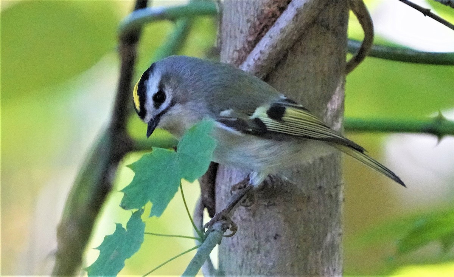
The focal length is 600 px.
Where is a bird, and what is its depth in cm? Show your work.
Pixel: (239, 116)
Endpoints: (139, 80), (402, 182)
Size in the image = √((402 - 139)² + (182 - 80)²) = 282 px
Real size ≈ 8.7 cm
Distance = focal length × real size / size in the image = 600 × 8.7 / 282 = 18.5 cm
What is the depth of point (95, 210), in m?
0.23
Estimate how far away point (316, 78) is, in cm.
17.9
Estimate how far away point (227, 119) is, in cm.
18.3
